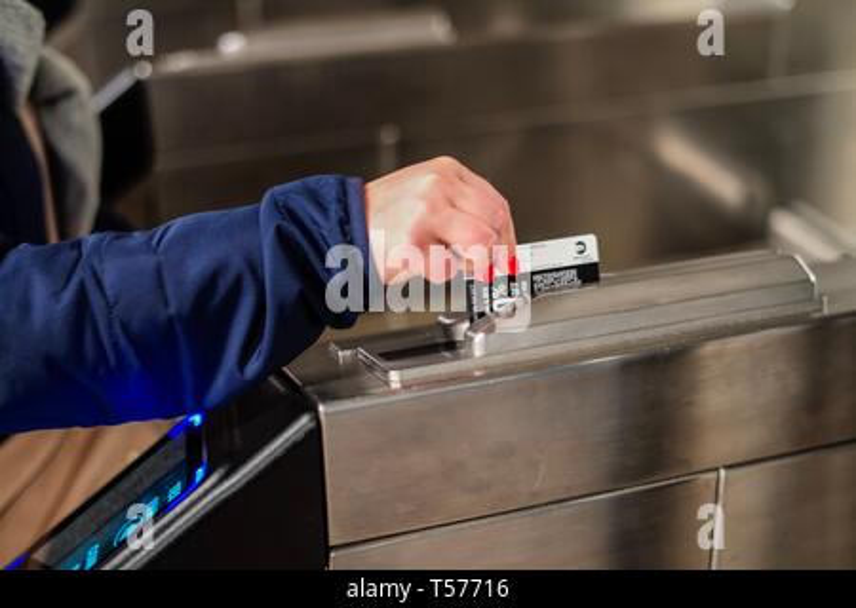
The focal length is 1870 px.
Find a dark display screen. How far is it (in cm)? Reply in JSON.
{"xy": [126, 504], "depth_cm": 122.1}
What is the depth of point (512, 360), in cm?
122.2
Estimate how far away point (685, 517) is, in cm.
128.8
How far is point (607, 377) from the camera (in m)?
1.224
